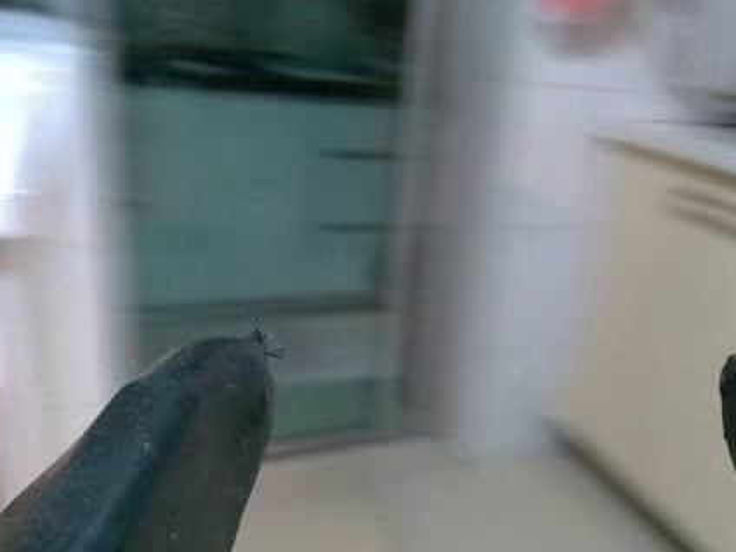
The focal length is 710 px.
Q1. If I'm looking through this camera, how far away is the surface at (16, 323)?
A1. 574 mm

Q2. Report the depth value at the surface at (84, 266).
A2. 922 mm

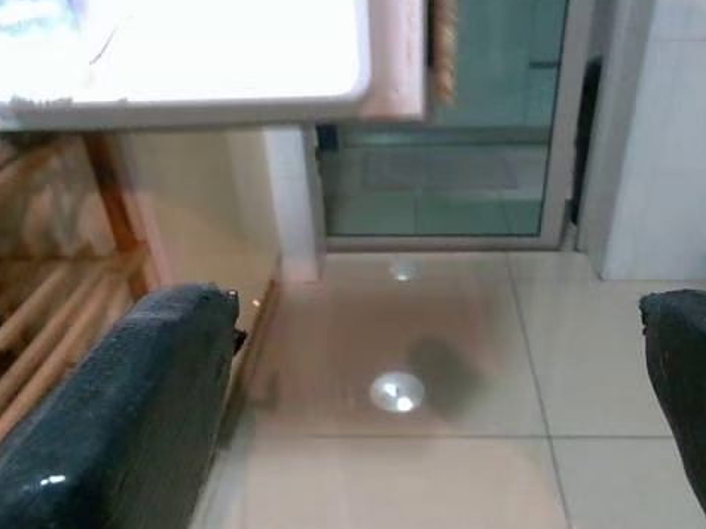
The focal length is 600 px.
Q3. If I'm looking through this camera, how far away is the surface at (321, 259)?
A3. 1380 mm

Q4. Report the depth value at the surface at (355, 410).
A4. 1056 mm

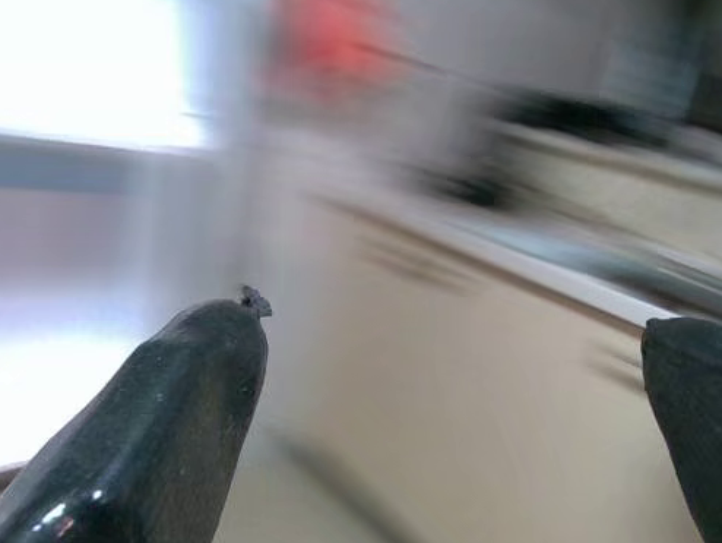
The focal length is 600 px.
Q5. If I'm looking through this camera, how far away is the surface at (599, 289)?
A5. 824 mm

Q6. Report the depth value at the surface at (687, 390).
A6. 80 mm

